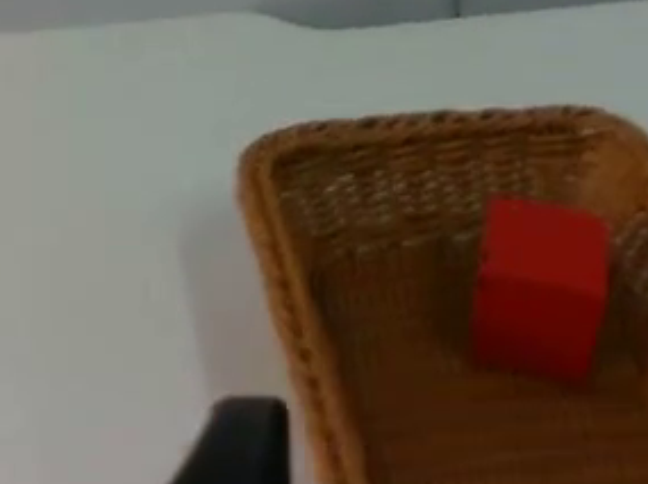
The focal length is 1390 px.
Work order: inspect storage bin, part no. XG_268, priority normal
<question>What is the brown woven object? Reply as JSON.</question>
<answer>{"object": "basket"}</answer>
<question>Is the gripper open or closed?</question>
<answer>It can't be told for sure, because only one dark tip is visible at the bottom edge.</answer>
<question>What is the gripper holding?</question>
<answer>The gripper doesn't appear to be holding anything in view.</answer>
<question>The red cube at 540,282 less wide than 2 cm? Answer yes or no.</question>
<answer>No</answer>
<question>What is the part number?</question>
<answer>The part number is XG_268.</answer>
